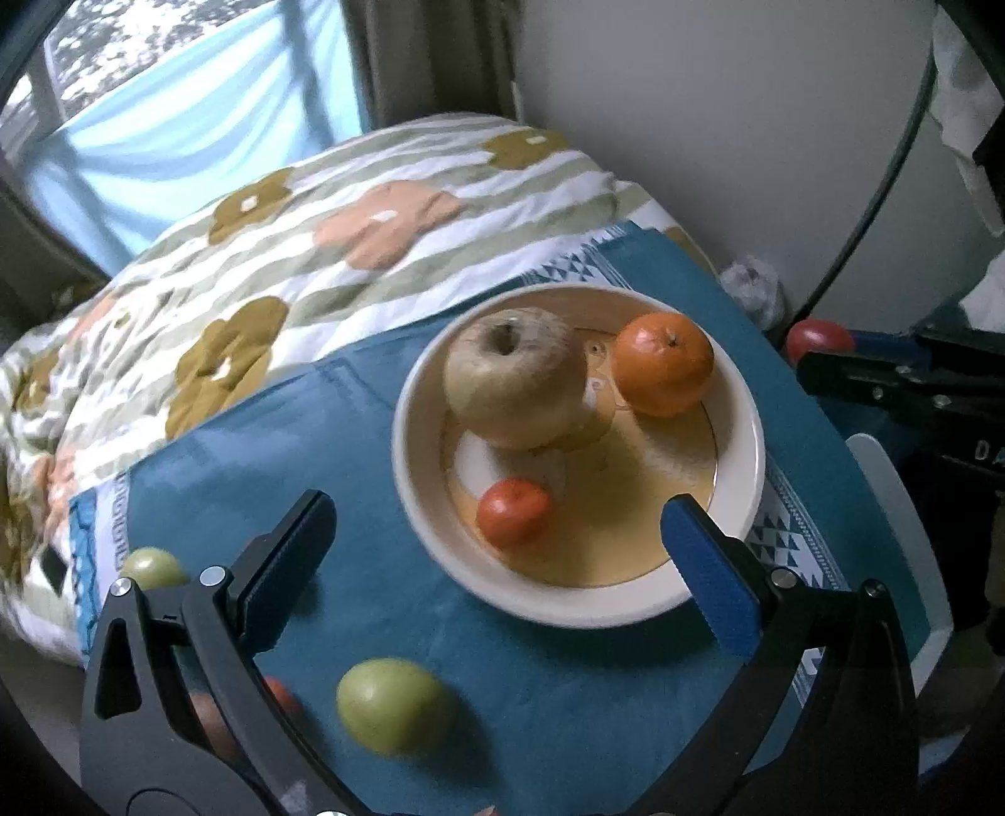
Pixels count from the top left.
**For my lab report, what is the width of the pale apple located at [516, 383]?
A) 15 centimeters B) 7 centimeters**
B

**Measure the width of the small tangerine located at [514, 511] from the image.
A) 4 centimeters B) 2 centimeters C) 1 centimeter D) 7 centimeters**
A

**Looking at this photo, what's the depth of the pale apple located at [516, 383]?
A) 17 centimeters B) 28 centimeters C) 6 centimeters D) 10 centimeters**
A

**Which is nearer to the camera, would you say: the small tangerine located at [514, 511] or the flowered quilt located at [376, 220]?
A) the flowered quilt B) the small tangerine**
B

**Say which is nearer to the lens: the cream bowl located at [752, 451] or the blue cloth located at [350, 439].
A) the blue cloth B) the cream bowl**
B

